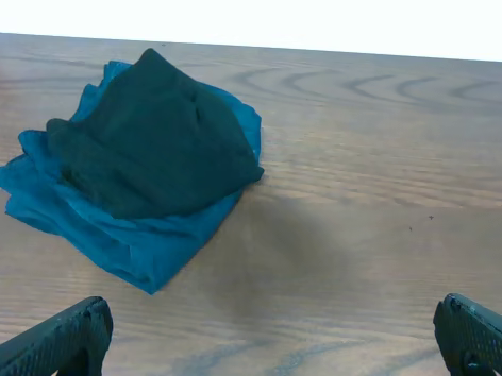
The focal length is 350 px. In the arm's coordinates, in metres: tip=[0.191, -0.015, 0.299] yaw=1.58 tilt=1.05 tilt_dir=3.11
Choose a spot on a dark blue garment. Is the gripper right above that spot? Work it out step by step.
Dark blue garment: pixel (140, 249)
Spot straight below the gripper: below the picture
Error right in the picture ≈ -0.121 m
Error up in the picture ≈ 0.126 m
Picture right, in the arm's axes = (cos(yaw), sin(yaw)) = (cos(1.58), sin(1.58)) = (-0.009, 1.000)
Picture up, in the arm's axes = (-sin(yaw), cos(yaw)) = (-1.000, -0.009)
Move = error right × picture right + error up × picture up = -0.121 × (-0.009, 1.000) + 0.126 × (-1.000, -0.009) = (-0.125, -0.122) m
Goal = tip + move = (0.191, -0.015) + (-0.125, -0.122) = (0.066, -0.137) m
Distance to move = √((-0.125)² + (-0.122)²) = 0.175 m
Lined up (within 0.02 m)? 0.175 ≥ 0.02, so no
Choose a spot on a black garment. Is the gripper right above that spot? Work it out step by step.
Black garment: pixel (157, 158)
Spot straight below the gripper: below the picture
Error right in the picture ≈ -0.117 m
Error up in the picture ≈ 0.226 m
Picture right, in the arm's axes = (cos(yaw), sin(yaw)) = (cos(1.58), sin(1.58)) = (-0.009, 1.000)
Picture up, in the arm's axes = (-sin(yaw), cos(yaw)) = (-1.000, -0.009)
Move = error right × picture right + error up × picture up = -0.117 × (-0.009, 1.000) + 0.226 × (-1.000, -0.009) = (-0.225, -0.119) m
Goal = tip + move = (0.191, -0.015) + (-0.225, -0.119) = (-0.034, -0.134) m
Distance to move = √((-0.225)² + (-0.119)²) = 0.255 m
Lined up (within 0.02 m)? 0.255 ≥ 0.02, so no
